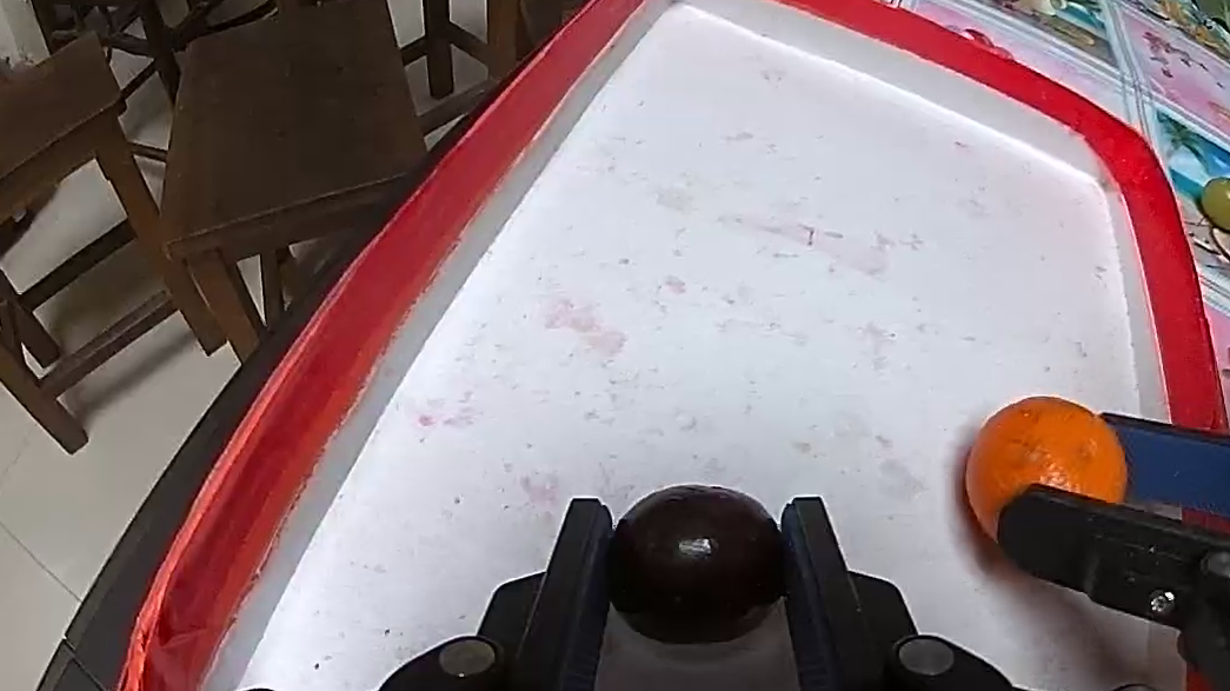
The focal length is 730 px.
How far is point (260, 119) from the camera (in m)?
0.609
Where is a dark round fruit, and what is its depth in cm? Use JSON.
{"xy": [693, 562], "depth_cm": 10.9}
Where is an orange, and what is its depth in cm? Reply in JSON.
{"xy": [1046, 440], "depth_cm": 14.0}
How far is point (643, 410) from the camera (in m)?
0.160
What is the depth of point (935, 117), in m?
0.255
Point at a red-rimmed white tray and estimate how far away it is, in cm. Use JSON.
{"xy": [765, 233], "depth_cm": 19.9}
